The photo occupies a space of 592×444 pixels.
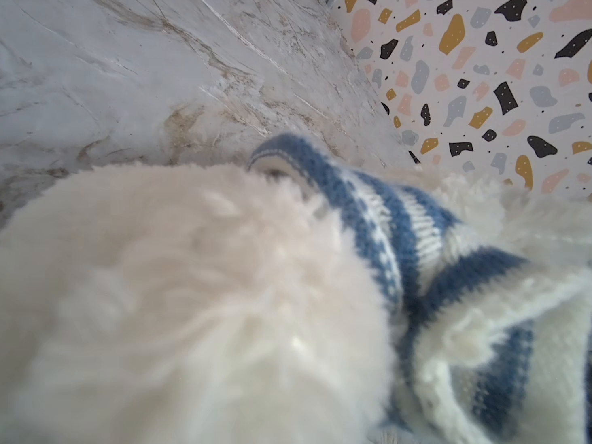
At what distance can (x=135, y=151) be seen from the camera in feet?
0.708

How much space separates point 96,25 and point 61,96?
90 mm

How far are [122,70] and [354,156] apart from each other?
32.9 centimetres

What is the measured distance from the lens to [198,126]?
269mm

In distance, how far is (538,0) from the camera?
531mm

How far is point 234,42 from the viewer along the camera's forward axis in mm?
366

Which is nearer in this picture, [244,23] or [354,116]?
[244,23]

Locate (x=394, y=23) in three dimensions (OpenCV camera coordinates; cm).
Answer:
(21.6, -41.2, 65.2)

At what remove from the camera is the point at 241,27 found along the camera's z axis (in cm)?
39.1

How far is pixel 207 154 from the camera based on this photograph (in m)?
0.262

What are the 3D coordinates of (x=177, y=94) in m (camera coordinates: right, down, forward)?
(-0.119, -0.118, 0.268)

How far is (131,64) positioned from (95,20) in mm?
46

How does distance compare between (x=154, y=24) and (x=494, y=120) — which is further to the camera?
(x=494, y=120)

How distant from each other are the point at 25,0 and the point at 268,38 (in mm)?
293

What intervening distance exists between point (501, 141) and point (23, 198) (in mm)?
742

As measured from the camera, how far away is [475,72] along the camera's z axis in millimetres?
597

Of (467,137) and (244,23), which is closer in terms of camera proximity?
(244,23)

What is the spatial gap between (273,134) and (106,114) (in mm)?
179

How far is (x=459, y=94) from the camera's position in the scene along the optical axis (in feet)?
2.024

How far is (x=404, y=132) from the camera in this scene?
688mm

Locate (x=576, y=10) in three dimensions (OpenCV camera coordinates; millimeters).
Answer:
(459, -326, 513)

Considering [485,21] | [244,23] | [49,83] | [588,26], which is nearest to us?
[49,83]

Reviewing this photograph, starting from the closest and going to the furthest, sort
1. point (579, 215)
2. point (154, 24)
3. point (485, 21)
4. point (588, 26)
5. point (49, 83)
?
point (579, 215) → point (49, 83) → point (154, 24) → point (588, 26) → point (485, 21)
